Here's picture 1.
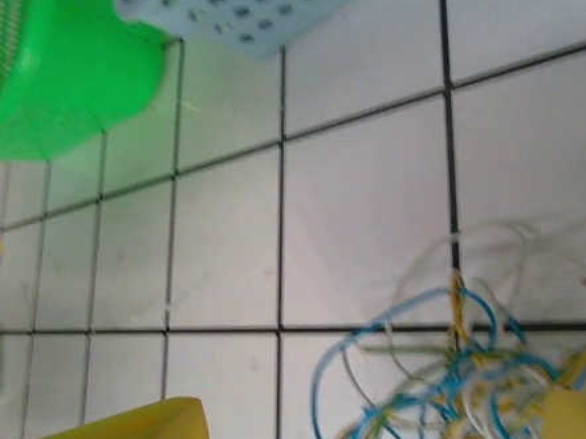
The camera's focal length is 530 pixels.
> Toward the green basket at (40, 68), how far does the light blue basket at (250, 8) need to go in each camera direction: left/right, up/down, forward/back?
left by 12.0 centimetres, then down by 2.0 centimetres, then forward by 2.9 centimetres
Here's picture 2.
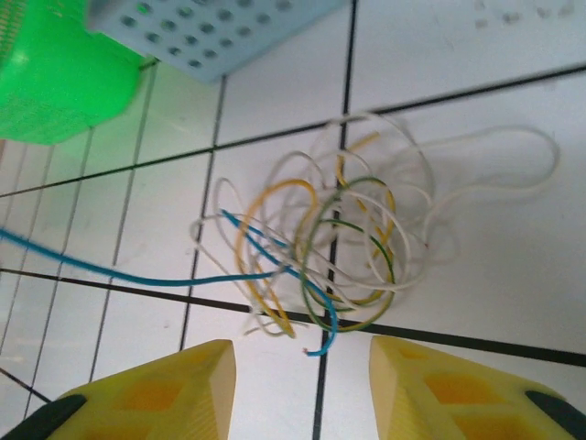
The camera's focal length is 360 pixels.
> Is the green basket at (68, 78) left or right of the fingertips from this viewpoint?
left
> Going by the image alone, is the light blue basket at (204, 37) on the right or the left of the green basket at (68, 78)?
right
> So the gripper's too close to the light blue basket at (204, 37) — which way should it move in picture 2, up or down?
down
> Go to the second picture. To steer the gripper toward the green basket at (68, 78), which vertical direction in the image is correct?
up
